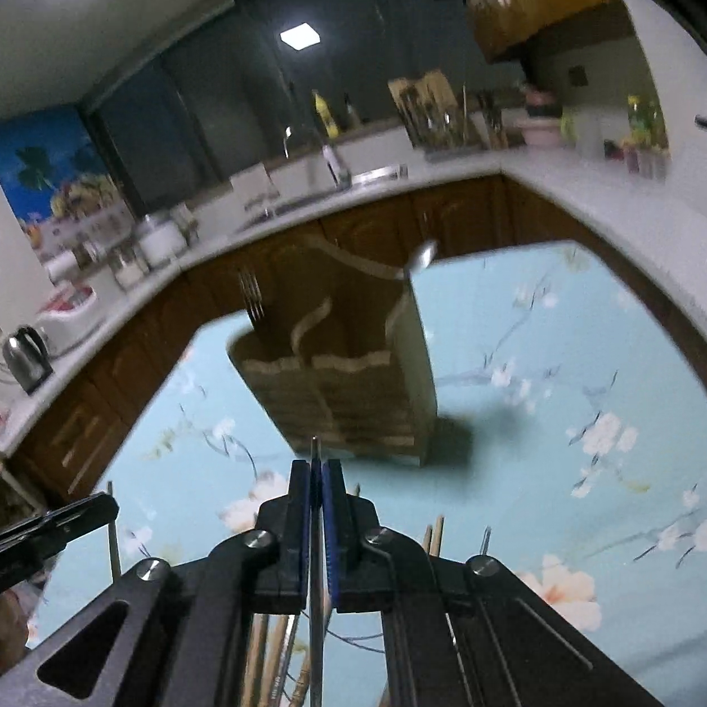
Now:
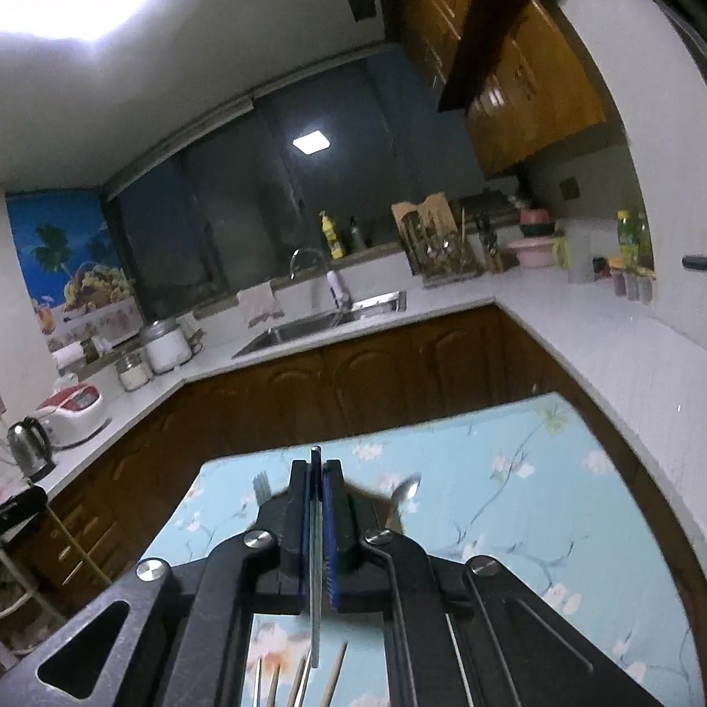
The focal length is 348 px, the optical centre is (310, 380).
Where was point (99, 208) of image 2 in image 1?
[79, 121]
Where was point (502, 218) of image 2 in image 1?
[507, 100]
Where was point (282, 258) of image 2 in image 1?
[276, 146]
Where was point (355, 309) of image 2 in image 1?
[354, 183]
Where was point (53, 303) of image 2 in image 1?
[41, 219]
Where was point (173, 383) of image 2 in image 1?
[169, 272]
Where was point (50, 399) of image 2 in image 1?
[44, 306]
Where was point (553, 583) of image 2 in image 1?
[601, 413]
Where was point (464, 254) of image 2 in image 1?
[466, 129]
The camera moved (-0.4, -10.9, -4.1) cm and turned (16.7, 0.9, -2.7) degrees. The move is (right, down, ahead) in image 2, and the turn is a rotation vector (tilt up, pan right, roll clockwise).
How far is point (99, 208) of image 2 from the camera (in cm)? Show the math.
In image 1: (79, 121)
Lens distortion: too large to triangulate
Estimated depth ≈ 197.9 cm
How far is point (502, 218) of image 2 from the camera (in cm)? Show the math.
In image 1: (507, 100)
Lens distortion: too large to triangulate
Estimated depth ≈ 137.9 cm
